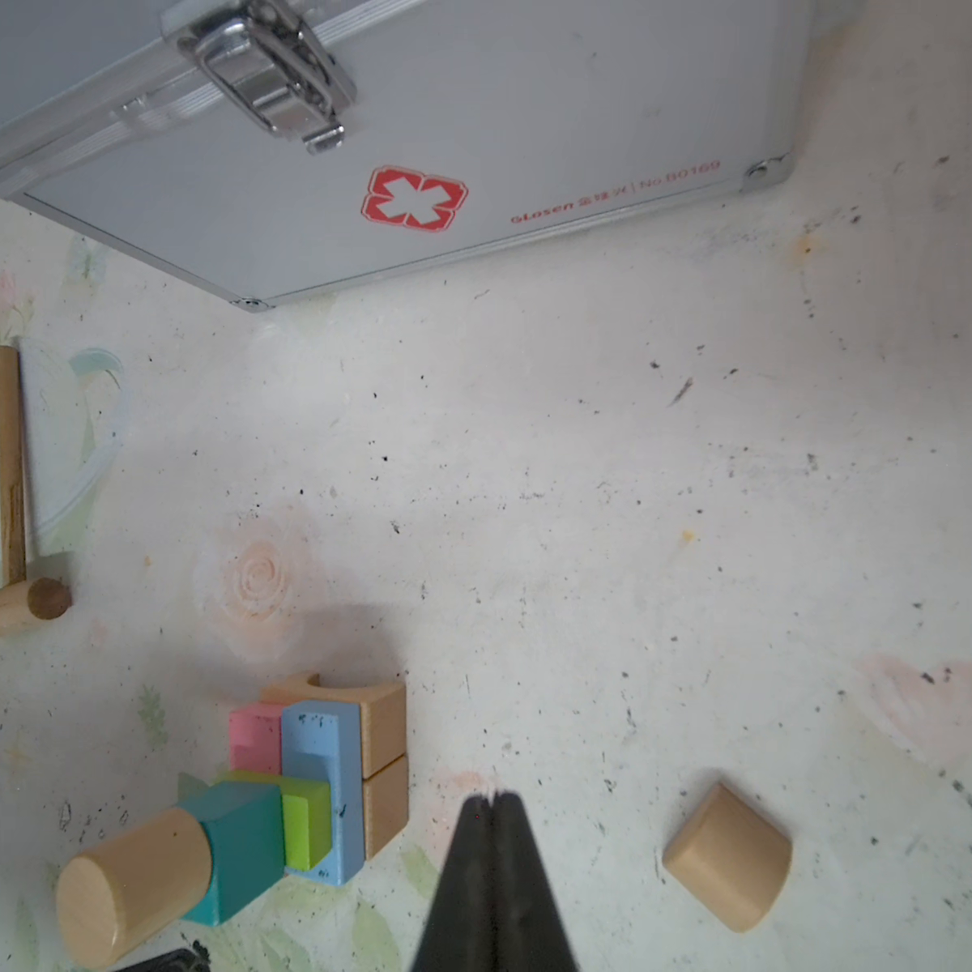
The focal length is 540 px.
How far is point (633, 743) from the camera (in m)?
0.208
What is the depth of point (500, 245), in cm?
22.7
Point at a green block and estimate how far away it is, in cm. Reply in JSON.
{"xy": [309, 804], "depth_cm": 19.7}
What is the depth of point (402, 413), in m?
0.252
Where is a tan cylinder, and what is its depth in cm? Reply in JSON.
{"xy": [130, 885], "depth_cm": 15.0}
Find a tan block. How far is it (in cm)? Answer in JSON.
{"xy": [730, 855], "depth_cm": 18.0}
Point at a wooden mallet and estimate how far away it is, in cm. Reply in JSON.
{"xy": [12, 609], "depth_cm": 32.8}
